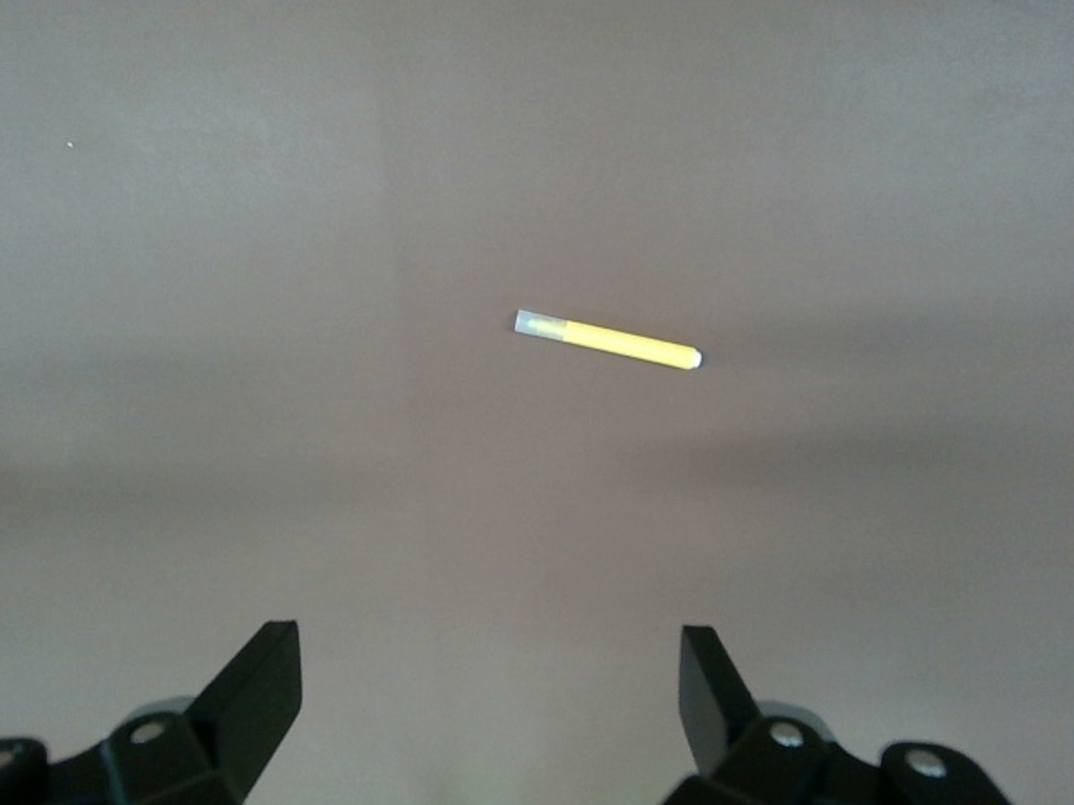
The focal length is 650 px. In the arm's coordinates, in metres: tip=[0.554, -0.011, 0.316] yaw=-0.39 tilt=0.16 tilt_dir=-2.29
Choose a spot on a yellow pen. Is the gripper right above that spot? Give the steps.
Yellow pen: pixel (680, 356)
Where the gripper would land: (544, 371)
Offset right in the picture ≈ 0.097 m
Offset up in the picture ≈ 0.012 m
Picture right, in the arm's axes = (cos(yaw), sin(yaw)) = (cos(-0.39), sin(-0.39)) = (0.925, -0.380)
Picture up, in the arm's axes = (-sin(yaw), cos(yaw)) = (0.380, 0.925)
Move = offset right × picture right + offset up × picture up = 0.097 × (0.925, -0.380) + 0.012 × (0.380, 0.925) = (0.094, -0.026) m
Target = tip + move = (0.554, -0.011) + (0.094, -0.026) = (0.648, -0.037) m
Distance to move = √(0.094² + (-0.026)²) = 0.098 m
Lined up (within 0.02 m)? 0.098 ≥ 0.02, so no
